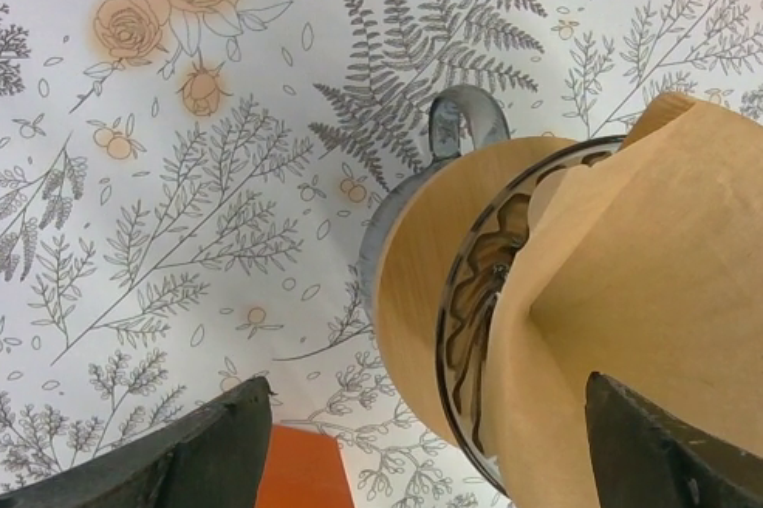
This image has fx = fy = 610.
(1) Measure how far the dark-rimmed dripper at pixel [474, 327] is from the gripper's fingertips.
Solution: ~22 millimeters
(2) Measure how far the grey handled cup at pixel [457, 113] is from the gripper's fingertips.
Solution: ~197 millimeters
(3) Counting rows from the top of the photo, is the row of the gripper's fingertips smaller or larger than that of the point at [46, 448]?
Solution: smaller
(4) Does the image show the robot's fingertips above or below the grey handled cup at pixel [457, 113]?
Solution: below
